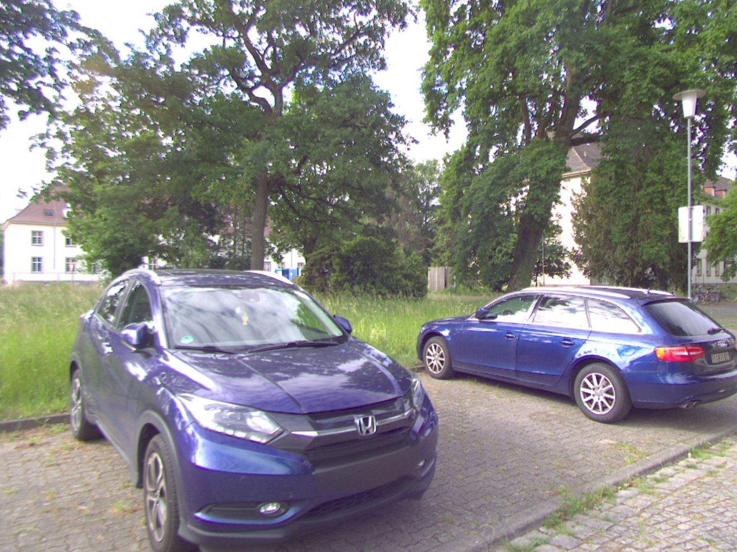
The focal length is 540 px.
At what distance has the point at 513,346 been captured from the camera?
688 cm

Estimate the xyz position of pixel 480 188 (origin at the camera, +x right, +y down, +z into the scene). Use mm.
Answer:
(5317, -3987, 24909)

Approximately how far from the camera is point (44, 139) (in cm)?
4599

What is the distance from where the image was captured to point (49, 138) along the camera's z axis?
46.2 m

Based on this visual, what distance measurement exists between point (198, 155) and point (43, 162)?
32.4 metres

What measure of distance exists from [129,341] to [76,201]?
49137 millimetres

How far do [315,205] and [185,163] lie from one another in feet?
26.0

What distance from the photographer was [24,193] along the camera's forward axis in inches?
1735

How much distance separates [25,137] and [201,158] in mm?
32276

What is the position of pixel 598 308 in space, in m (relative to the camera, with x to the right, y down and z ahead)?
(3.13, 0.43, 7.09)

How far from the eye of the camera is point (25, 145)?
4593cm

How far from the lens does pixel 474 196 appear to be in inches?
920

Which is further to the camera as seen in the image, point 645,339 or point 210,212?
point 210,212

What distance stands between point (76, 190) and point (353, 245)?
28661mm

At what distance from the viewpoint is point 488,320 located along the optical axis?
7326 mm

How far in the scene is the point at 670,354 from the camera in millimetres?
5341

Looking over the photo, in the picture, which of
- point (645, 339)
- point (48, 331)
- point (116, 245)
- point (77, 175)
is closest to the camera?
point (645, 339)

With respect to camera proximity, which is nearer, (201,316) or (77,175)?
(201,316)

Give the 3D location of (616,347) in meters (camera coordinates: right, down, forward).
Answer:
(2.70, 0.75, 5.68)

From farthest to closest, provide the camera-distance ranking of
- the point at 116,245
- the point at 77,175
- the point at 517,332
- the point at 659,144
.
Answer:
the point at 77,175 → the point at 116,245 → the point at 659,144 → the point at 517,332

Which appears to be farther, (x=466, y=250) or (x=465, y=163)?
(x=465, y=163)

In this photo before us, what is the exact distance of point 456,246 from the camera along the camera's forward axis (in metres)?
25.5

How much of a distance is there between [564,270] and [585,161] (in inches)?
518
